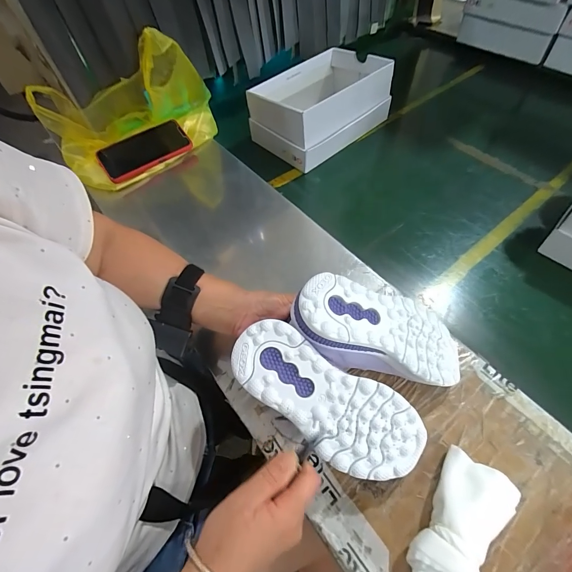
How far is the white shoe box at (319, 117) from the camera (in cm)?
65.1
